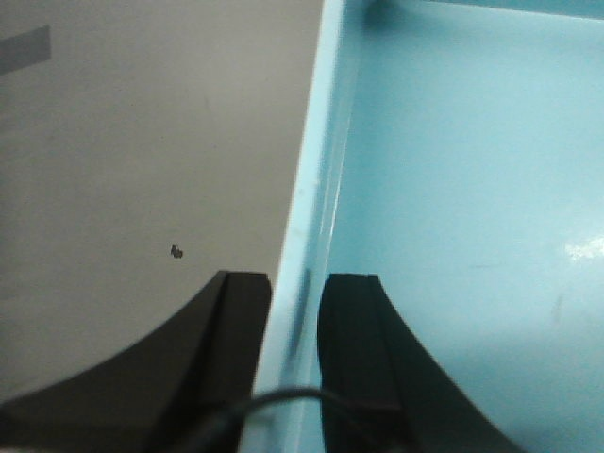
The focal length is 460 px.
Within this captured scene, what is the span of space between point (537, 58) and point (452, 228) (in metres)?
0.082

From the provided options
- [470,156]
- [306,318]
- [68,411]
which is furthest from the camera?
[470,156]

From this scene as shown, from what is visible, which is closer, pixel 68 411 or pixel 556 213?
pixel 68 411

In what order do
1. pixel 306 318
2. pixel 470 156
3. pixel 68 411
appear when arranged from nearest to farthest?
pixel 68 411
pixel 306 318
pixel 470 156

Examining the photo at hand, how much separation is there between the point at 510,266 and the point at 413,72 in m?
0.091

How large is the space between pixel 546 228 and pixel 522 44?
0.261 feet

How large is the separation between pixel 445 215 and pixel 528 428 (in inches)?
3.48

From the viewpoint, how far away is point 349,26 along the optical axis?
0.200 metres

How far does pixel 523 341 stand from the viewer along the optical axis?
186mm

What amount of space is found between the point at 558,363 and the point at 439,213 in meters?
0.074

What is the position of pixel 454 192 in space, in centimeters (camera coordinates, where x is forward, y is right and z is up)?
(19.4, 6.7, 0.5)

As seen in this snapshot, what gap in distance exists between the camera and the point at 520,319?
187mm

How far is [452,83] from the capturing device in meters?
0.200

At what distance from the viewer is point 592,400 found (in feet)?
0.599

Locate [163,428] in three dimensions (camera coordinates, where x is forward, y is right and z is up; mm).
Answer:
(61, -17, -29)

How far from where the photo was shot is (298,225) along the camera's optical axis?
120 mm

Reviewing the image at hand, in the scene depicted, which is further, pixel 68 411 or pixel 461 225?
pixel 461 225

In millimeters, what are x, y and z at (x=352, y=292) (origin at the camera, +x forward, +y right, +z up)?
(104, 14, -19)

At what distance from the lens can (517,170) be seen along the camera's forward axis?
0.631ft

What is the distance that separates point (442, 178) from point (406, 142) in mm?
22

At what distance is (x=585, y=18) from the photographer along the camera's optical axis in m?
0.203

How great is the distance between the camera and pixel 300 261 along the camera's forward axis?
111mm
